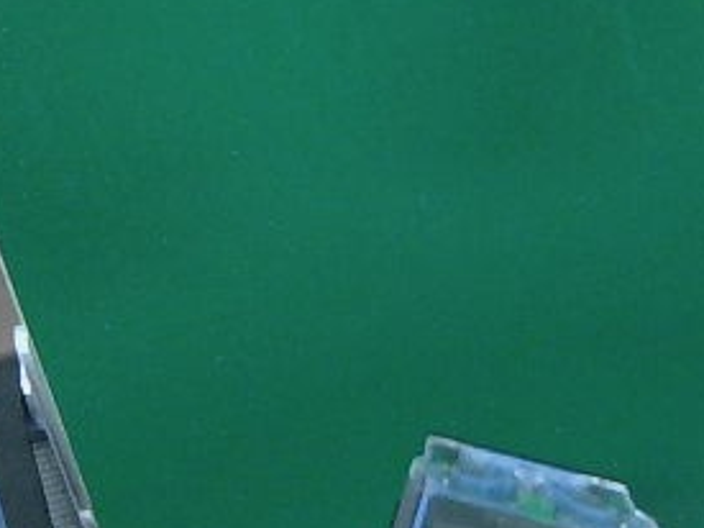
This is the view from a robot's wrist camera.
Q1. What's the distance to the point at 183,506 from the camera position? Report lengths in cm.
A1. 25.4

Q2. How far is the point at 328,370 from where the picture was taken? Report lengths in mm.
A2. 247

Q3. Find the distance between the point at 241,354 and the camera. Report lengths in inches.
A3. 9.7

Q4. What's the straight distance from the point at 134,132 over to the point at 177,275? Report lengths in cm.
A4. 3.0

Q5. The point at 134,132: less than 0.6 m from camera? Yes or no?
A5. yes

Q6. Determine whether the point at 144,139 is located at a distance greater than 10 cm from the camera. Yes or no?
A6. yes

